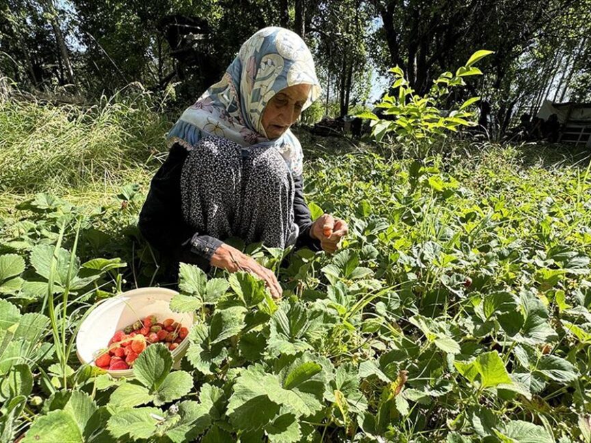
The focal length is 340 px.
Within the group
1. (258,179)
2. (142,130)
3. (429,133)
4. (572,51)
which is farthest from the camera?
(572,51)

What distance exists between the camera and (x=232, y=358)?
824 millimetres

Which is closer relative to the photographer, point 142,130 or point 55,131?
point 55,131

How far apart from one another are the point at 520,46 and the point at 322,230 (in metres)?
11.1

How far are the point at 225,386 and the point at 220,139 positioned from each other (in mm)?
822

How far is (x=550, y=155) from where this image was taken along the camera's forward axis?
6543 millimetres

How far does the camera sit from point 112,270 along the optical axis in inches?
52.6

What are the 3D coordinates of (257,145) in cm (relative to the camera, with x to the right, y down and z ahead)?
(-15, -30, 133)

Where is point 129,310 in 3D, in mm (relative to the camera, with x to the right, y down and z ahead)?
(-519, 279, 1078)

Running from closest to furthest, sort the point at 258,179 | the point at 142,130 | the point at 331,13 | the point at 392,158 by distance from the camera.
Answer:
1. the point at 258,179
2. the point at 392,158
3. the point at 142,130
4. the point at 331,13

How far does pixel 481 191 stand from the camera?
8.66ft

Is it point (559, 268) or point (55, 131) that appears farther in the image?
point (55, 131)

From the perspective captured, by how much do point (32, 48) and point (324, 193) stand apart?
17.8m

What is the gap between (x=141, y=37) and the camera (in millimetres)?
8850

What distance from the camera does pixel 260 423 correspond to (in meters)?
0.58

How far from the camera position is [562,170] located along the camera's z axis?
396 centimetres

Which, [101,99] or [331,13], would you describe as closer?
[101,99]

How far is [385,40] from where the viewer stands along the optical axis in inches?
456

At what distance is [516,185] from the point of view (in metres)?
2.58

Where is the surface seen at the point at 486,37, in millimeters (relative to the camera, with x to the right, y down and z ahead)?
(4483, -4307, 7829)

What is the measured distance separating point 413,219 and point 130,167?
258 centimetres

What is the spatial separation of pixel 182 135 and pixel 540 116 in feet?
41.2

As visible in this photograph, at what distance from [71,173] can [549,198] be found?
3.28 m
